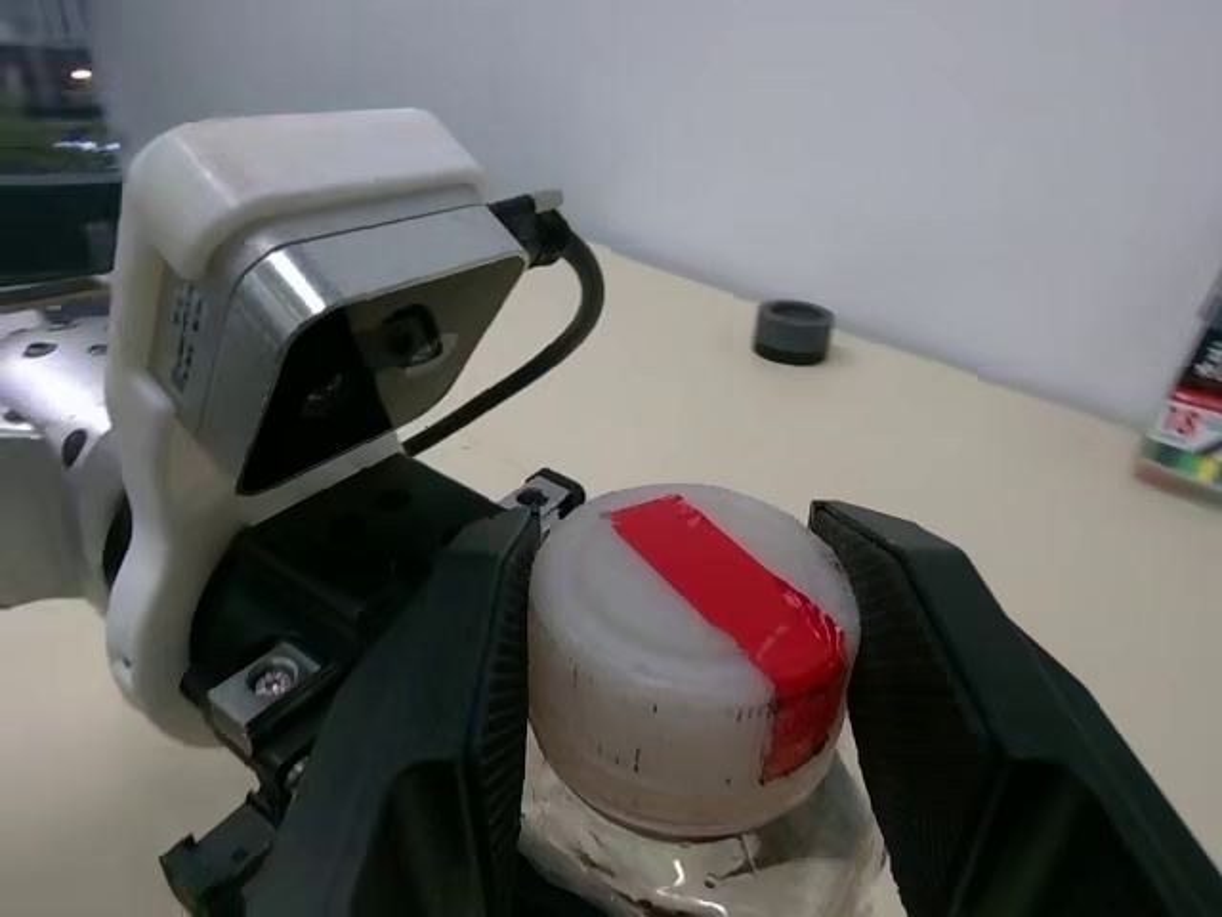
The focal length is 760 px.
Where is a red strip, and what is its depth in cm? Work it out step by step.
Location: (716, 612)
Edge pixels: (679, 495), (820, 738)
Apparent size = √((820 − 679)² + (738 − 495)²) = 281 px
Physical size ≈ 3.1 cm
Distance from the camera = focal length × physical size / apparent size = 760 × 3.1 / 281 = 8.4 cm
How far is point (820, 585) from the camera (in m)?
0.083
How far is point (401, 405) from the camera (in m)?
0.137
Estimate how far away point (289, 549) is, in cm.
14.0
